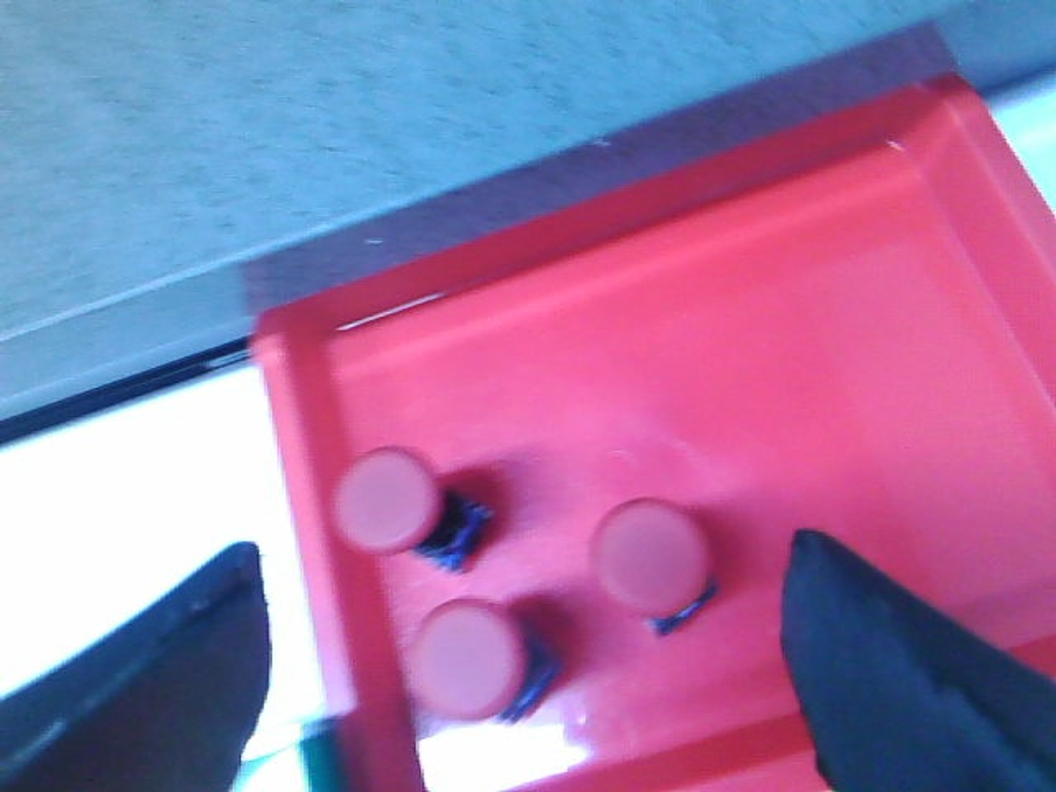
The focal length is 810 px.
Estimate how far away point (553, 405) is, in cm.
36.2
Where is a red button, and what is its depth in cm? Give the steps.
Location: (390, 495)
Edges: (349, 540), (426, 463)
Span in the image = sqrt((426 - 349)^2 + (540 - 463)^2) = 109 px
Physical span: about 3.7 cm
Distance = focal length * physical span / span in the image = 810 * 3.7 / 109 = 27.5 cm
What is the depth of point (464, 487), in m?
0.357
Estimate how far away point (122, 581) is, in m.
0.372
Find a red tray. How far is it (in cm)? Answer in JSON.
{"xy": [794, 330], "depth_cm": 35.4}
